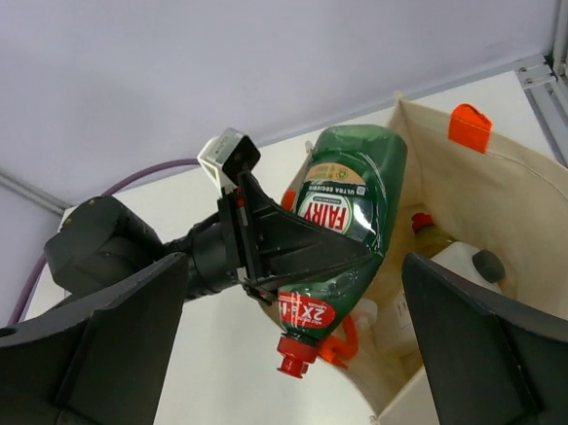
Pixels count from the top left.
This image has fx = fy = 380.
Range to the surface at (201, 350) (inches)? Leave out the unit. 25.0
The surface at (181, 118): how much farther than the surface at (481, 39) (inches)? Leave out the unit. 6.2
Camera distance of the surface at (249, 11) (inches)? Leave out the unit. 23.7
